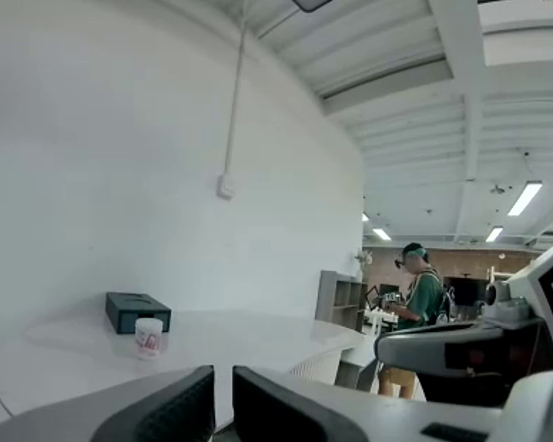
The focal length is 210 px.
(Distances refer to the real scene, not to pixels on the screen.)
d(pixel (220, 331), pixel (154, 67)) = 111 centimetres.
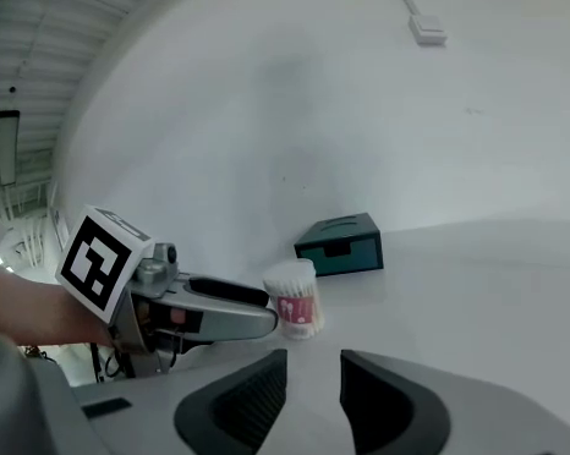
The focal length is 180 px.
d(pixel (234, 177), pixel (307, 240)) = 40 centimetres.
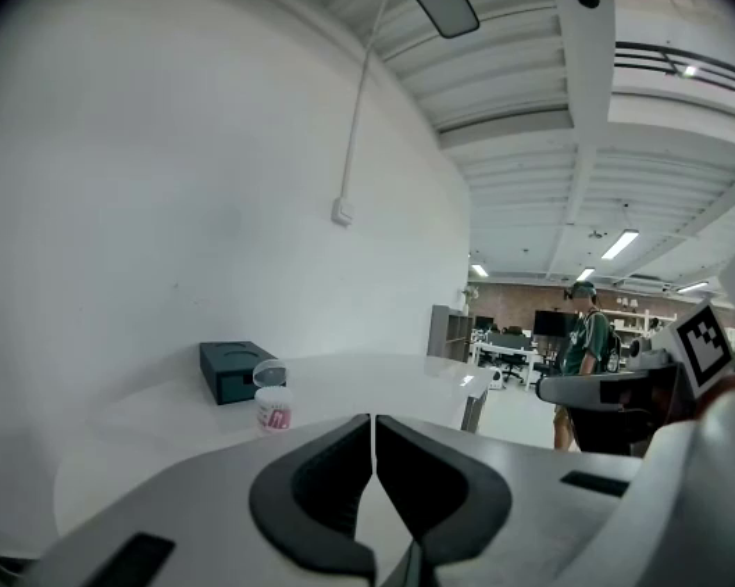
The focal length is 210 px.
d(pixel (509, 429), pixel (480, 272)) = 341 centimetres.
